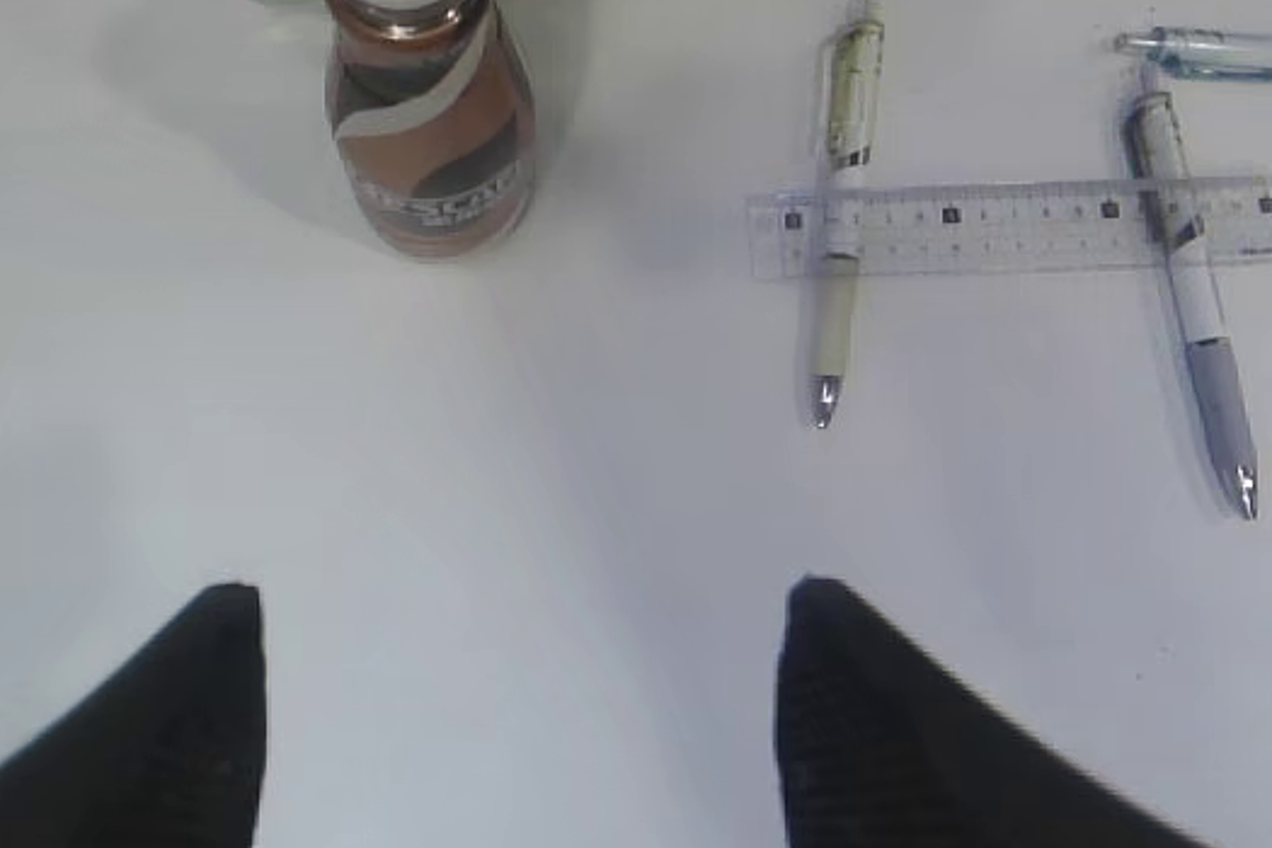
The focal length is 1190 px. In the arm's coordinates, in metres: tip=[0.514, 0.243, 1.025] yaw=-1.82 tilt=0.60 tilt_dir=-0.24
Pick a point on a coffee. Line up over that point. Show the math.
Coffee: at (420, 54)
Going straight down, the gripper lands at: (514, 643)
Offset right in the picture ≈ -0.021 m
Offset up in the picture ≈ 0.127 m
Picture right, in the arm's axes = (cos(yaw), sin(yaw)) = (cos(-1.82), sin(-1.82)) = (-0.247, -0.969)
Picture up, in the arm's axes = (-sin(yaw), cos(yaw)) = (0.969, -0.247)
Move = offset right * picture right + offset up * picture up = -0.021 * (-0.247, -0.969) + 0.127 * (0.969, -0.247) = (0.128, -0.011) m
New position = tip + move = (0.514, 0.243) + (0.128, -0.011) = (0.642, 0.232) m
Length of the move = sqrt(0.128^2 + (-0.011)^2) = 0.128 m
Lined up before the move (within 0.02 m)? 0.128 >= 0.02, so no
